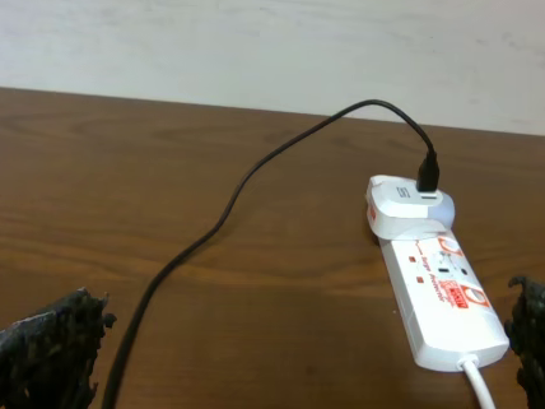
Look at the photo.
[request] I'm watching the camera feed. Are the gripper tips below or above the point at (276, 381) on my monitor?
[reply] above
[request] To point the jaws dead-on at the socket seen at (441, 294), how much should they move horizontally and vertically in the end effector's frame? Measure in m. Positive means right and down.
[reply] (0.104, 0.130)
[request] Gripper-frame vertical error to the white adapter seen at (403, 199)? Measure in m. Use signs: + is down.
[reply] 0.090
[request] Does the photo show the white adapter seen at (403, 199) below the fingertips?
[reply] no
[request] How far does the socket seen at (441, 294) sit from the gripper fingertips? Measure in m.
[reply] 0.235
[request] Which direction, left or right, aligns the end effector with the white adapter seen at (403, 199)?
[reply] right
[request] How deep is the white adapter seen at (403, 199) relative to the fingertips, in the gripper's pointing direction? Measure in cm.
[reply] 23.8
